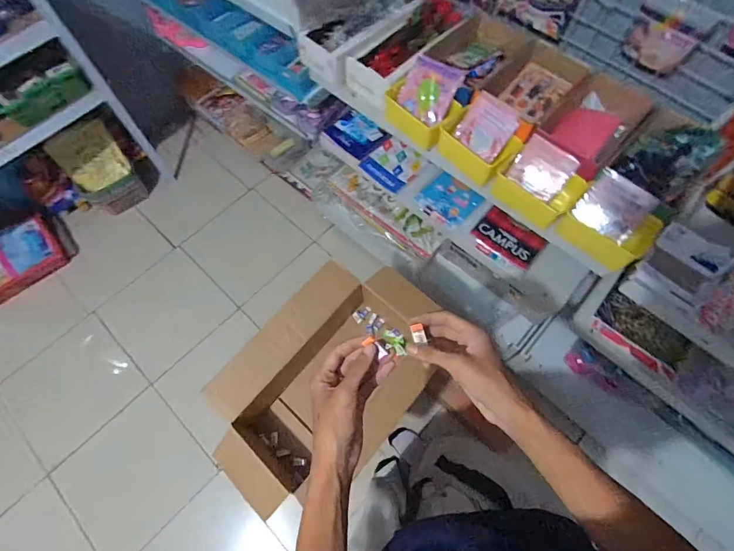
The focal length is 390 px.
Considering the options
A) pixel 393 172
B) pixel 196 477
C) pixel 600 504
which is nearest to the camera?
pixel 600 504

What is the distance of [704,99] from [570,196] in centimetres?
33.3

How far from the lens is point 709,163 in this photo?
2.586 ft

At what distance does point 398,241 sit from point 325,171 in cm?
46.6

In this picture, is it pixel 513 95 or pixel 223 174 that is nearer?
pixel 513 95

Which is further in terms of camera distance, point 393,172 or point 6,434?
point 6,434

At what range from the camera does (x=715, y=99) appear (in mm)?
775

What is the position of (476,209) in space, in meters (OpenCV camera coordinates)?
(0.311, -0.187, 1.103)

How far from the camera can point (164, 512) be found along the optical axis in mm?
1340

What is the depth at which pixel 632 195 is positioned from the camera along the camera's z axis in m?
0.735

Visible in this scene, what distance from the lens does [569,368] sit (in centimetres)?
120.9

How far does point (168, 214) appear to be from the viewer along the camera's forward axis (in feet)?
5.810

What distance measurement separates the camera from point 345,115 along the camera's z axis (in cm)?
126.4

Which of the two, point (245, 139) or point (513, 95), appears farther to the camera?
point (245, 139)

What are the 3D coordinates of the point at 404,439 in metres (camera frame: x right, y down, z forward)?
(0.121, 0.536, 1.269)

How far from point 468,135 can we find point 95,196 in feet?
5.016

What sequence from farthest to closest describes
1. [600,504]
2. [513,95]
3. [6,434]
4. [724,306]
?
[6,434]
[513,95]
[724,306]
[600,504]

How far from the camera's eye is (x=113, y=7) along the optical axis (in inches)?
55.42

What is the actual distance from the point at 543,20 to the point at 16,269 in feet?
6.404

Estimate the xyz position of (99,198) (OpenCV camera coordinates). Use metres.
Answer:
(-1.107, -0.320, 1.614)

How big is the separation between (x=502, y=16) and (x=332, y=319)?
0.839 meters

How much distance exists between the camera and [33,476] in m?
1.559

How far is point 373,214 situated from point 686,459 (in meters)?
1.183
